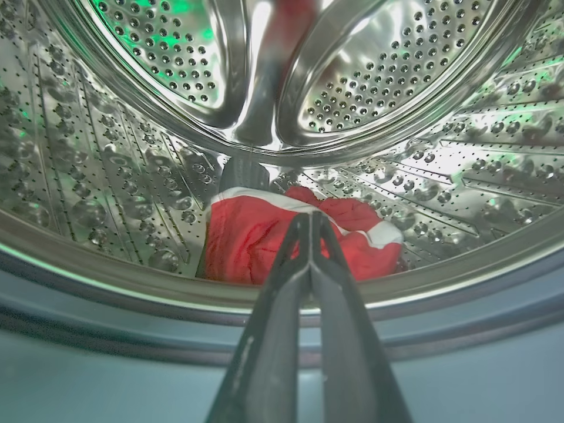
the point at (197, 349) range from camera - 16 centimetres.
the point at (100, 343) depth estimate - 14 centimetres.
farther of the point at (556, 294) and the point at (514, 249) - The point at (514, 249).
